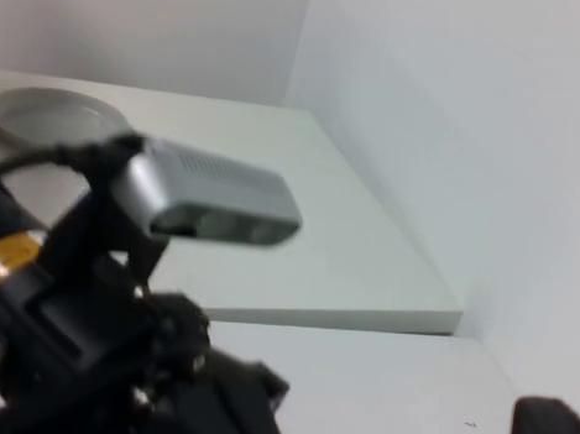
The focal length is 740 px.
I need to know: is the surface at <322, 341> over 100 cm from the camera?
No.
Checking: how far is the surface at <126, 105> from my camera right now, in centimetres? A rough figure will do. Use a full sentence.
The surface at <126, 105> lies at roughly 131 cm from the camera.
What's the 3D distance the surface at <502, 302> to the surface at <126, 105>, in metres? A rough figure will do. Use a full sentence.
The real-world distance between the surface at <502, 302> and the surface at <126, 105> is approximately 0.75 m.
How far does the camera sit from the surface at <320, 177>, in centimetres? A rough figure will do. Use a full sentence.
The distance between the lens and the surface at <320, 177> is 123 cm.
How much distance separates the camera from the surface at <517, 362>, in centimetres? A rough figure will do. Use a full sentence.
The z-distance from the camera to the surface at <517, 362> is 84 cm.
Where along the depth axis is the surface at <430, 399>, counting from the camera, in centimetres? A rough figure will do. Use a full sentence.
The surface at <430, 399> appears at a camera distance of 78 cm.
